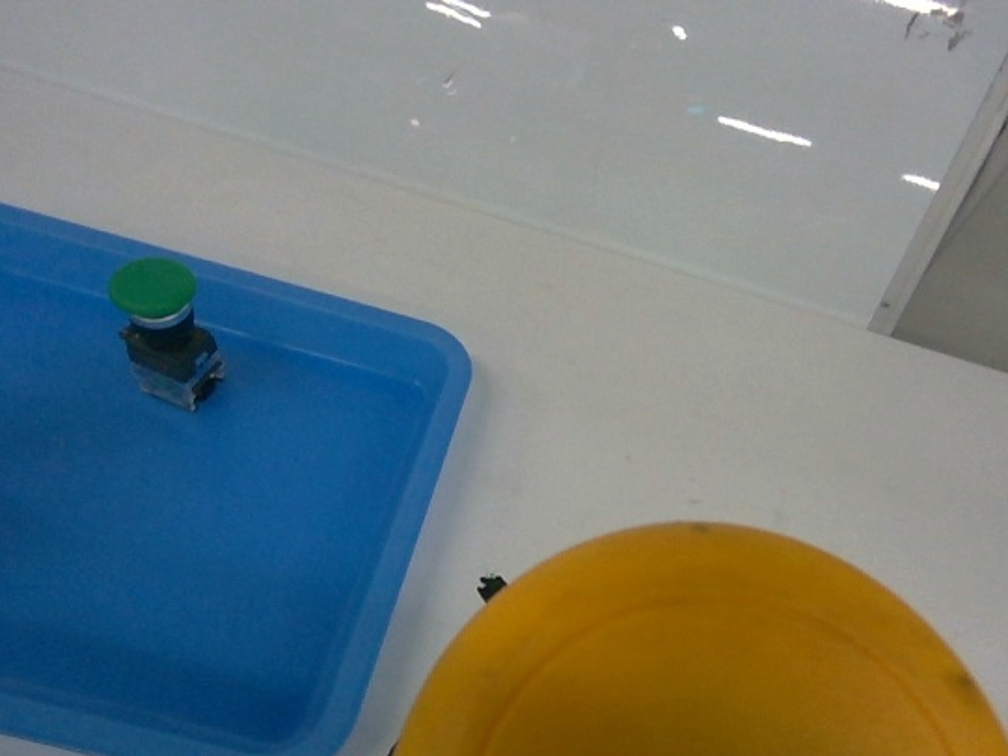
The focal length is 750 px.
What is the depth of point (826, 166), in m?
0.526
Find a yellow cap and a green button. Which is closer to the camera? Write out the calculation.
Yellow cap: at (690, 706), depth ~ 7.1 cm
Green button: at (151, 287), depth ~ 34.2 cm
Depths: 7.1 < 34.2
Answer: yellow cap
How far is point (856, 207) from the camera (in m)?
0.539
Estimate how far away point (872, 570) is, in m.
0.431
